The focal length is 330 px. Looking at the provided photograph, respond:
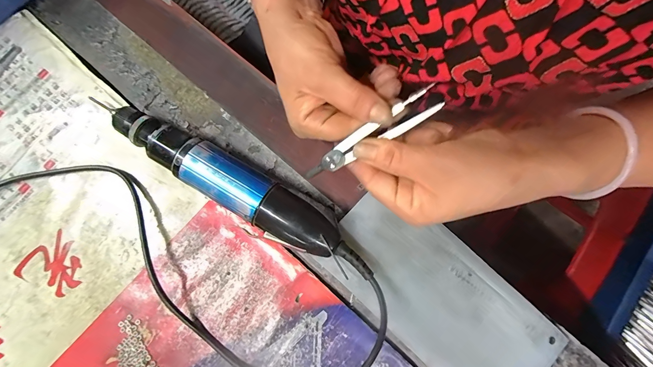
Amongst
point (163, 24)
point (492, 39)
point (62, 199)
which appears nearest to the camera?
point (492, 39)

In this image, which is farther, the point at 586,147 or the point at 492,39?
the point at 586,147

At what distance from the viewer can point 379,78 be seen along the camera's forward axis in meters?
0.249

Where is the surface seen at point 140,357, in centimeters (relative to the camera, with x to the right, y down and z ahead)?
(-15.1, 14.1, 26.5)

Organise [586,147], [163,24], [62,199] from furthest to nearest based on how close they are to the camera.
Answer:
1. [163,24]
2. [62,199]
3. [586,147]

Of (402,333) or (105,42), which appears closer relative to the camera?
(402,333)

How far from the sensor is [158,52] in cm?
30.7

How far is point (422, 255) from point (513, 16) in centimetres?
18.0

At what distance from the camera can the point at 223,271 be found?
0.277 metres

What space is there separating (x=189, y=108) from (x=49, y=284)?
18.9 cm

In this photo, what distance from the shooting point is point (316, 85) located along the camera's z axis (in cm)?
22.1

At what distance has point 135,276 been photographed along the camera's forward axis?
0.275m

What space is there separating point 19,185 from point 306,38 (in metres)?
0.283

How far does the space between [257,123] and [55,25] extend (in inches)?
8.56

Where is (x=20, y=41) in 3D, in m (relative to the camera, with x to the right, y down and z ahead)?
(-0.291, -0.135, 0.309)

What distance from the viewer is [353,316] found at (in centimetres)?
26.9

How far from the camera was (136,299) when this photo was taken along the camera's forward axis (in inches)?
10.72

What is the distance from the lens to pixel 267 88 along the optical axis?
30.3 cm

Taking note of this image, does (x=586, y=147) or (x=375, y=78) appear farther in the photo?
(x=375, y=78)

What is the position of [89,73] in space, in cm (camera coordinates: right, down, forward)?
(-22.0, -10.2, 30.2)

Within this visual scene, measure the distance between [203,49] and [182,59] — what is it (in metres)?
0.021

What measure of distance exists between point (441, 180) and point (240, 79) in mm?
205

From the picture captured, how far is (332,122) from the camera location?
0.244m
